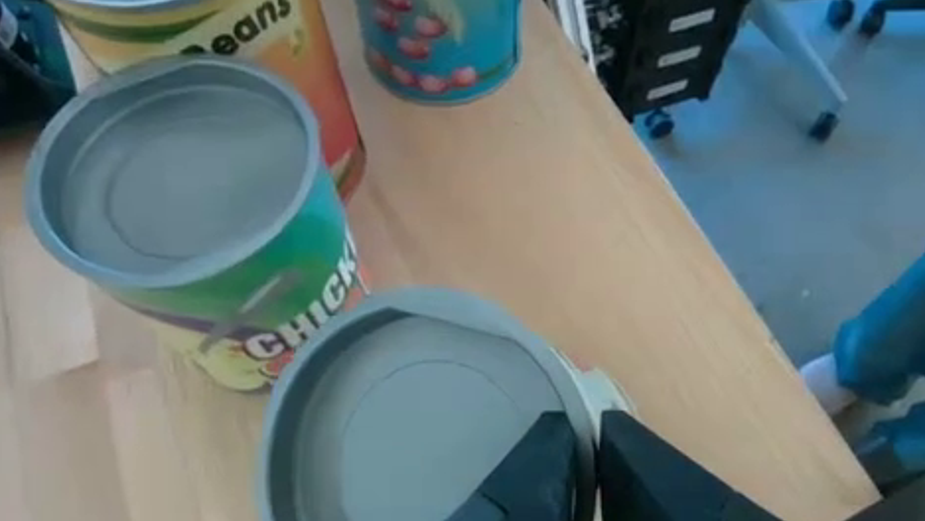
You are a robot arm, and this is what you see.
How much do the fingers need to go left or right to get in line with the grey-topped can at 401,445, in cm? left 3.2 centimetres
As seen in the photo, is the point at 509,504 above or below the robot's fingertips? below
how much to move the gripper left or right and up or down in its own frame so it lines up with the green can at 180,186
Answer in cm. left 9.0 centimetres, up 3.6 centimetres
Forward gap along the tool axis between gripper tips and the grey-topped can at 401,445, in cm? 0.6 centimetres
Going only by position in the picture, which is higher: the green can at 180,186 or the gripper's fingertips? the green can at 180,186
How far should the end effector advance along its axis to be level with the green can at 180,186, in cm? 5.5 centimetres
